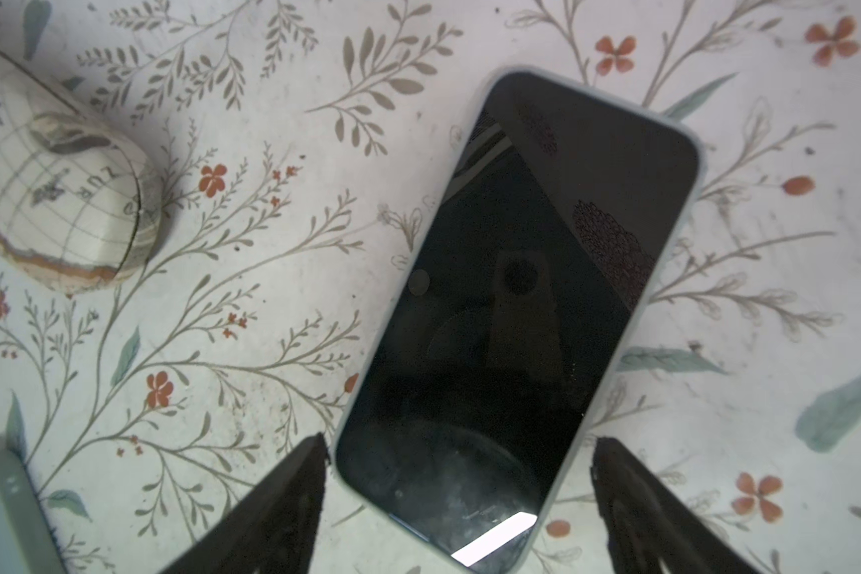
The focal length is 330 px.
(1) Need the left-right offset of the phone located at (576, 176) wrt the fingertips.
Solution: It's 0.038 metres right.
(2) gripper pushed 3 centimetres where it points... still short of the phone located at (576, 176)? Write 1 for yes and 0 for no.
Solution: 1
